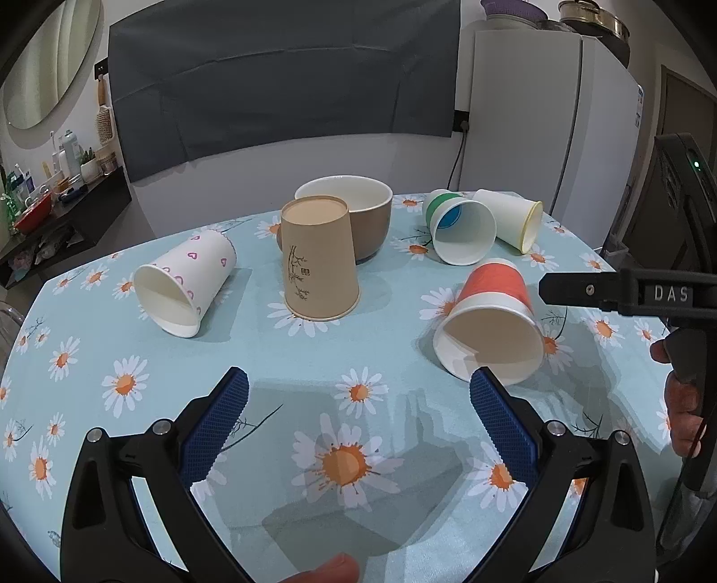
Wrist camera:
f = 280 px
Between the bowl @ (359, 215) and the spot at pixel (304, 329), the distance is 10.7 centimeters.
Of the desk @ (278, 395) and the spot at pixel (339, 263), the lower depth value goes to the desk @ (278, 395).
Of the bowl @ (359, 215) and the spot at pixel (263, 448), the one in front from the camera's view is the spot at pixel (263, 448).
Seen from the camera, the yellow-rimmed cup @ (511, 218) lies at a depth of 29.5 centimeters.
Looking at the spot at pixel (304, 329) and the spot at pixel (516, 406), what sits nearer the lens is the spot at pixel (516, 406).
Measured in 3D, the distance from the yellow-rimmed cup @ (511, 218) to the desk @ (278, 395) is 31.8 centimeters.
The distance from the camera to the spot at pixel (392, 132) is 83.4 centimeters.
The depth of the spot at pixel (487, 245) is 28.3 centimeters.
